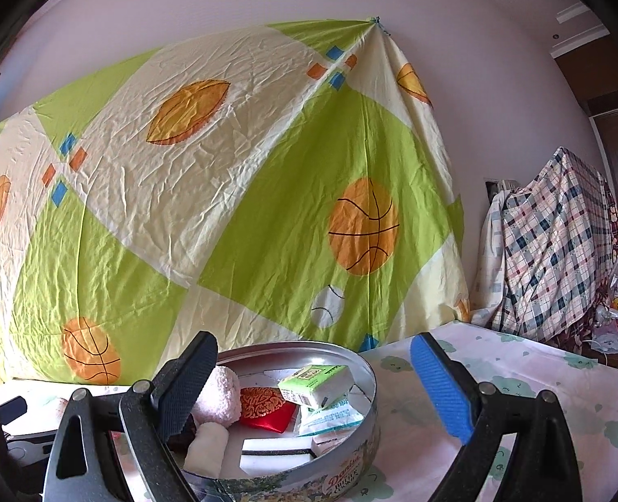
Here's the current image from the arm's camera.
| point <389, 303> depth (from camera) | 427 mm |
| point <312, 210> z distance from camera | 410 mm |
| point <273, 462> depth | 123 mm |
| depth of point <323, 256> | 409 mm |
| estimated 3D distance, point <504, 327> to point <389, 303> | 307 mm |
